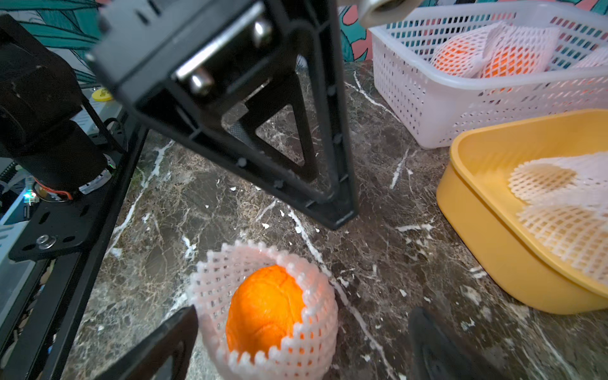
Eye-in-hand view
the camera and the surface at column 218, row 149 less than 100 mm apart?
Yes
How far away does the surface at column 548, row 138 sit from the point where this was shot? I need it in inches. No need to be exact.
Approx. 10 in
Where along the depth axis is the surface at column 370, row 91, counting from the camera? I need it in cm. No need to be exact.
Approx. 42 cm
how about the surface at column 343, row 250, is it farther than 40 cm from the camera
No
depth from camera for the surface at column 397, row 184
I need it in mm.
Approx. 266 mm
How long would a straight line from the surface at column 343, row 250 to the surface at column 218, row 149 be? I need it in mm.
Approx. 174 mm
